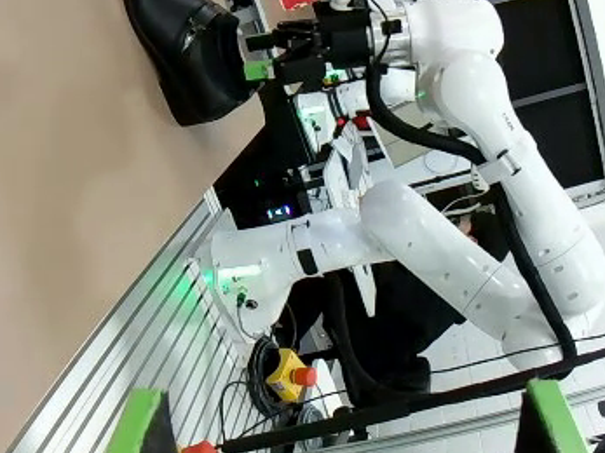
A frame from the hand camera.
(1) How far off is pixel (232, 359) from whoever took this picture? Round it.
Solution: approx. 1.10 metres
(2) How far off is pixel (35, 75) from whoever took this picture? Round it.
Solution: approx. 0.53 metres
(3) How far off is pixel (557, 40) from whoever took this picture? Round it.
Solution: approx. 3.77 metres
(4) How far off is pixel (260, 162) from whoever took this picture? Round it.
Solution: approx. 2.12 metres
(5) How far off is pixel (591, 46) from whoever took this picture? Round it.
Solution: approx. 3.53 metres
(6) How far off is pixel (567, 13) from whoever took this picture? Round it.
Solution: approx. 3.68 metres
